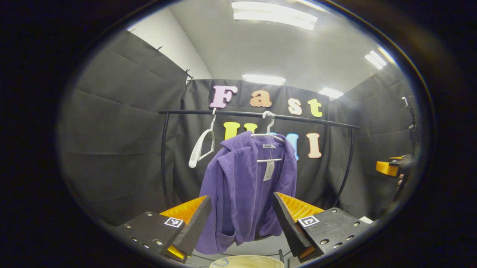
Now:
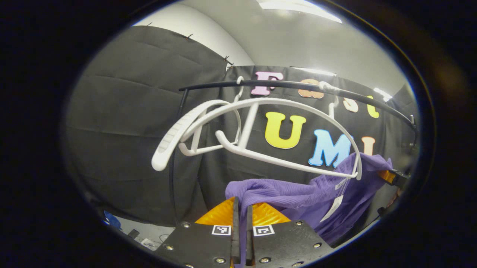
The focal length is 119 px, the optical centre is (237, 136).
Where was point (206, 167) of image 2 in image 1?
[179, 175]
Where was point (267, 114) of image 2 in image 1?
[225, 124]
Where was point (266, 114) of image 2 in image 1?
[224, 124]
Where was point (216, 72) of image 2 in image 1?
[178, 86]
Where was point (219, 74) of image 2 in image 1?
[180, 88]
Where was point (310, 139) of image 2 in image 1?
hidden
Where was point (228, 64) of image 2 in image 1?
[188, 77]
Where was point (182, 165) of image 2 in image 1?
[158, 176]
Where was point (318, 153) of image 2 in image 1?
hidden
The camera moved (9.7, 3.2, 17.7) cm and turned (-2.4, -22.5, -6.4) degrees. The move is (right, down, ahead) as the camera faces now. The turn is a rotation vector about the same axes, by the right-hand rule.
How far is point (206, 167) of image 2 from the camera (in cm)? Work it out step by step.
In image 1: (179, 175)
Lens distortion: too large to triangulate
Estimated depth ~ 100.7 cm
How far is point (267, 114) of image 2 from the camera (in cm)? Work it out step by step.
In image 1: (225, 124)
Lens distortion: small
Without the rotation = (225, 124) rotated by (2.4, 22.5, 6.4) degrees = (275, 120)
Shift in x = 275 - 267 = 8 px, too small to triangulate
Estimated depth ~ 91.7 cm
